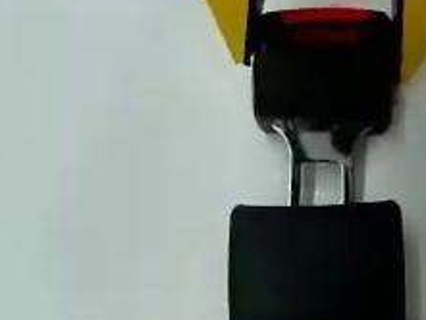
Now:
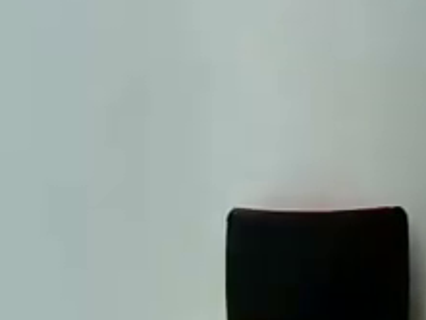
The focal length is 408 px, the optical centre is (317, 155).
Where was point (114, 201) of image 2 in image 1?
[128, 196]
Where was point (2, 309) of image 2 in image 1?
[8, 300]
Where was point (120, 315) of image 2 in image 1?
[128, 307]
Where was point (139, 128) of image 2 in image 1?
[156, 127]
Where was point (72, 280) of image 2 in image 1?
[81, 272]
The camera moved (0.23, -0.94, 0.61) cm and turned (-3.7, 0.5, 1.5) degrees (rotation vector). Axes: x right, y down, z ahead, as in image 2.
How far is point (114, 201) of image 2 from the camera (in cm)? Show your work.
In image 1: (128, 196)
Lens distortion: too large to triangulate
Depth by eye ≈ 14.6 cm
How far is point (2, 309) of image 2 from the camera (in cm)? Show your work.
In image 1: (8, 300)
Lens distortion: too large to triangulate
Depth by eye ≈ 13.6 cm
